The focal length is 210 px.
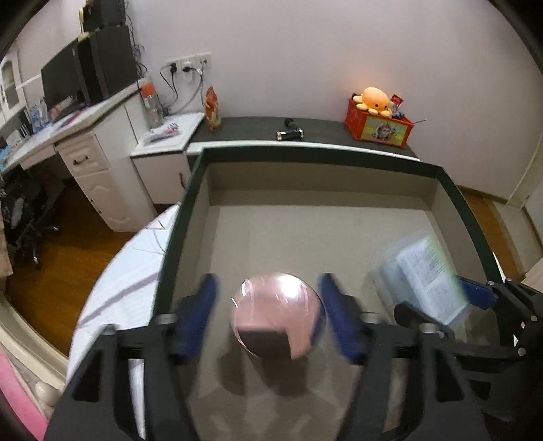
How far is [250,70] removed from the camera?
84.9 cm

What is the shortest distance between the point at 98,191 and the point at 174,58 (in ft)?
2.575

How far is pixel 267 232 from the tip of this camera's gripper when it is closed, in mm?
66

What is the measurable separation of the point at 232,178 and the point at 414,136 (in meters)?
1.442

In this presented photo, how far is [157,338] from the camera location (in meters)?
0.061

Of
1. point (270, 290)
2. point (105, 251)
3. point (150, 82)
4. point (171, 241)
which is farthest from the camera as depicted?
point (105, 251)

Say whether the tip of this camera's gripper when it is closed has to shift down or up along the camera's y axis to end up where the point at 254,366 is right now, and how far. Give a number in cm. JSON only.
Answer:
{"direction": "down", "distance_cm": 6.5}

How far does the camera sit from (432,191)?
202mm

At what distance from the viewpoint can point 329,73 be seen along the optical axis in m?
0.840

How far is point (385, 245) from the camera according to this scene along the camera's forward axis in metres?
0.182

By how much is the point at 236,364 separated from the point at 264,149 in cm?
18.2

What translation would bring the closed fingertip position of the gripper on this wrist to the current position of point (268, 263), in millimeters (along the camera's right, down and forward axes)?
(2, -2, 41)

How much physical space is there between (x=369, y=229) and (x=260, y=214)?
11.2cm

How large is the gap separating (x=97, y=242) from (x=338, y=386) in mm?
1440

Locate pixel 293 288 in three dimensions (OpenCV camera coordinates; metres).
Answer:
(0.014, 0.034, 0.104)

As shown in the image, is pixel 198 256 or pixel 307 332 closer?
pixel 307 332

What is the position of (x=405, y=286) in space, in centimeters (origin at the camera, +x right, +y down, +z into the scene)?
(10.2, 4.6, 12.4)

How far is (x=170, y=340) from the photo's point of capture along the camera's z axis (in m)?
0.065

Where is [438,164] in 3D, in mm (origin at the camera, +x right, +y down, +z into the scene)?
(1356, -469, 1181)

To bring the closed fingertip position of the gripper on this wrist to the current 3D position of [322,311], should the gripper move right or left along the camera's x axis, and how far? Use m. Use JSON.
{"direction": "right", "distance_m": 0.029}

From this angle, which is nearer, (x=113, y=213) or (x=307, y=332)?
(x=307, y=332)

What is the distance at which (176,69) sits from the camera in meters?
0.802

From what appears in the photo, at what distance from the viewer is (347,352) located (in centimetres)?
6.4

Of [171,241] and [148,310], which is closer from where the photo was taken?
[171,241]

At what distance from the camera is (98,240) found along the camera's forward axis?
1.013 meters

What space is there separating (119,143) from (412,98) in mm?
1599

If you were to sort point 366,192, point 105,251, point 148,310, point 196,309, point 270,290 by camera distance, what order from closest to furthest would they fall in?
point 196,309 < point 270,290 < point 148,310 < point 366,192 < point 105,251
